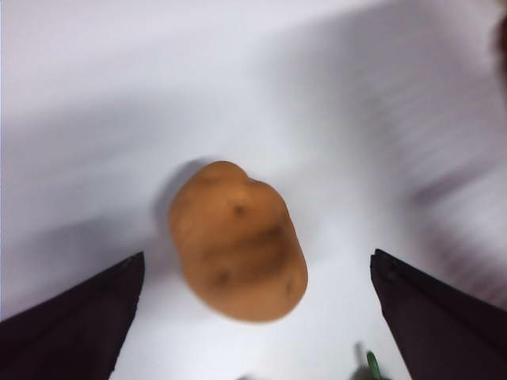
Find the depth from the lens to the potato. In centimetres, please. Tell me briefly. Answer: It's about 19 cm away.
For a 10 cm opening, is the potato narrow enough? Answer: yes
